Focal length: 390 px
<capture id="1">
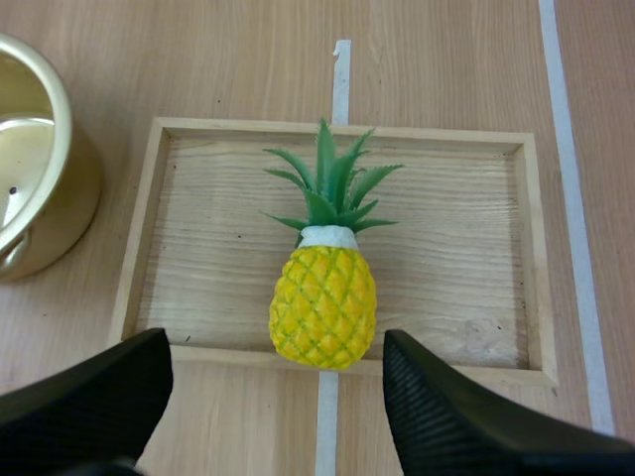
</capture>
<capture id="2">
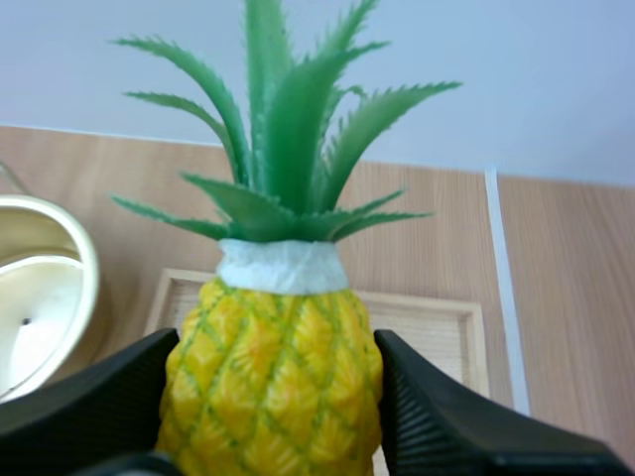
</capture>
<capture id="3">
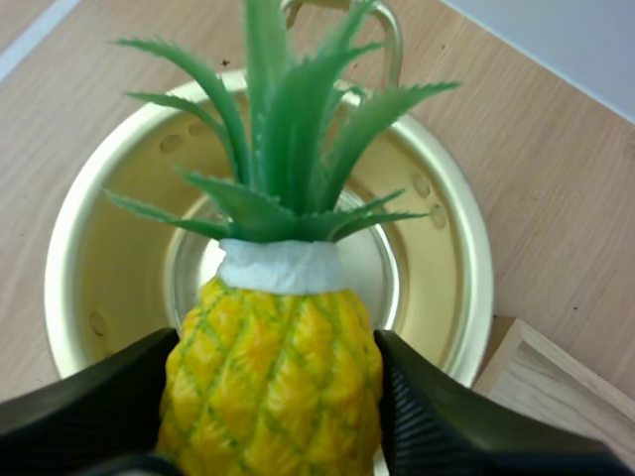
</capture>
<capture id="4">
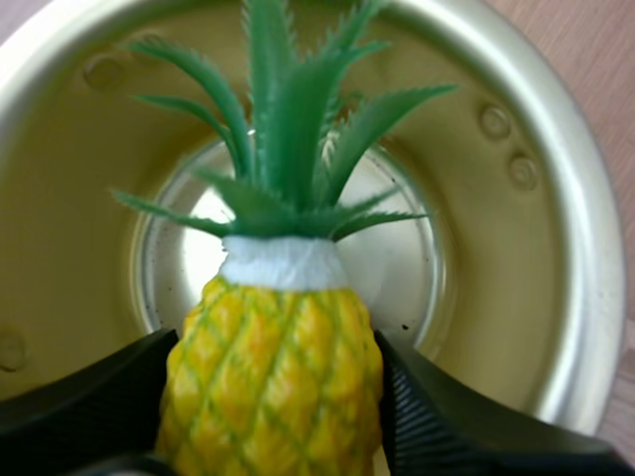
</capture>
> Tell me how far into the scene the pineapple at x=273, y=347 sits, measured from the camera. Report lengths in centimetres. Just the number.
8.2
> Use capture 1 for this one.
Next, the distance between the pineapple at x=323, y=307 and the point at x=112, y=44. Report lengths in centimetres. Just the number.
28.9
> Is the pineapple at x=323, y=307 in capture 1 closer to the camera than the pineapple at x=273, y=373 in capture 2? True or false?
false
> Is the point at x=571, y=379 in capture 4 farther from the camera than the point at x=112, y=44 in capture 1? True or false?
false
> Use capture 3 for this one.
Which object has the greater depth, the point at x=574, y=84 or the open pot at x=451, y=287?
point at x=574, y=84
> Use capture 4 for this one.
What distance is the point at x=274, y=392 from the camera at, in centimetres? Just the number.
7.8
